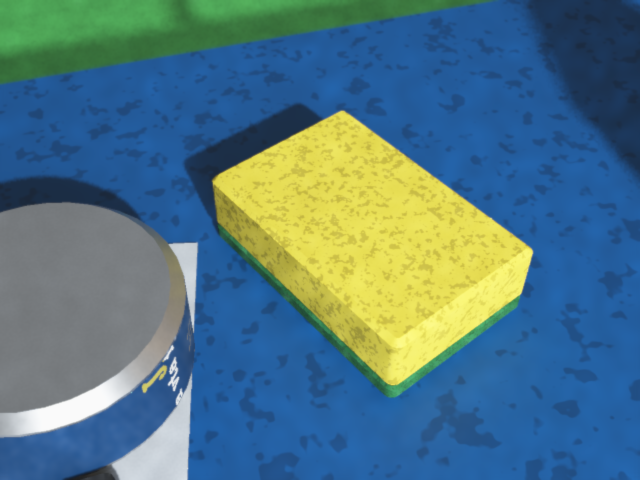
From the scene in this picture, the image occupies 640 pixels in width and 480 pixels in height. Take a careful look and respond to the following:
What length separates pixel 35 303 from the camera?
23.9cm

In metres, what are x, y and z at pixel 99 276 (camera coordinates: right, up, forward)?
(-0.064, -0.011, 0.246)

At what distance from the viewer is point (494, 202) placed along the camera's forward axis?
321mm

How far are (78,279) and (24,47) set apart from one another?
1583 millimetres

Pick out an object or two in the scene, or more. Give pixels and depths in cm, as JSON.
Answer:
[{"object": "sponge", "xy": [370, 249], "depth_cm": 26.5}]

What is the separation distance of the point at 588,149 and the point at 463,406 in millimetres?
137

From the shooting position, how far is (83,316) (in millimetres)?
236

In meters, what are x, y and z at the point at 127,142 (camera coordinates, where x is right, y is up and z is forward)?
(-0.078, 0.040, 0.343)

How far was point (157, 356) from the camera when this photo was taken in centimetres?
23.1

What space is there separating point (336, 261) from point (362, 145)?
0.056 meters

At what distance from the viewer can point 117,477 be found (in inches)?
9.48

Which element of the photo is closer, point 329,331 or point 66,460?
point 66,460

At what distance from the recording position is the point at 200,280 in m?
0.293

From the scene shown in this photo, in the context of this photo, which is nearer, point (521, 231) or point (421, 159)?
point (521, 231)

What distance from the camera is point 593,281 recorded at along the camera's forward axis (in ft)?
0.966

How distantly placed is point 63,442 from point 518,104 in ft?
0.773

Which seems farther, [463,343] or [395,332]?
[463,343]

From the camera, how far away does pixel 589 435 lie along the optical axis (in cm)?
25.3
